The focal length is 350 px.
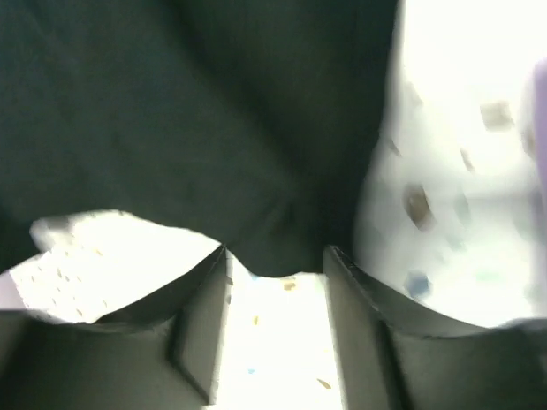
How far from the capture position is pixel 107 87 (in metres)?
0.224

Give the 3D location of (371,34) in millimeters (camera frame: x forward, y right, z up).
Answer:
(152, 43, 75)

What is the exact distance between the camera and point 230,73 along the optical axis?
187mm

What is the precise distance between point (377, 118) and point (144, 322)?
5.41 inches

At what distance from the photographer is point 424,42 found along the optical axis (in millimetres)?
145

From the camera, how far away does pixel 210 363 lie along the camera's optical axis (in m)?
0.109

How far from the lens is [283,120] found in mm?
182

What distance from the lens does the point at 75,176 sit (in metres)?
0.287

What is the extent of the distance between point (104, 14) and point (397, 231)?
0.204 metres

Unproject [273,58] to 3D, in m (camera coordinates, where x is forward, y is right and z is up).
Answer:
(0.172, 0.000, 0.072)

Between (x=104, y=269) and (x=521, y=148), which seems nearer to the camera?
(x=521, y=148)

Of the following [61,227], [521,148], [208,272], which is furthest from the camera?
[61,227]

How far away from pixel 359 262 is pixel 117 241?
0.276 m

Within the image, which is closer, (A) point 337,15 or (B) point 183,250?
(A) point 337,15

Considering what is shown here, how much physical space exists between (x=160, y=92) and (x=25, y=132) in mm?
152

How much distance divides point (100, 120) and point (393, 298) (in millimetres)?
232

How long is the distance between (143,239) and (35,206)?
3.94 inches

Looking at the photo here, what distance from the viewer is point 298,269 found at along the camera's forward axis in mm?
208

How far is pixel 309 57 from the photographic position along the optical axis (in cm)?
16.3

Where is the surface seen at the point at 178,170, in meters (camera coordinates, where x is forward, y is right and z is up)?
(0.227, -0.061, 0.023)

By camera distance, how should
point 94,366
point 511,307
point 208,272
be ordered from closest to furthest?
1. point 94,366
2. point 208,272
3. point 511,307

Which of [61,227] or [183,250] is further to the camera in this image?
[61,227]

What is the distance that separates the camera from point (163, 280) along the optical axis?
0.343 metres
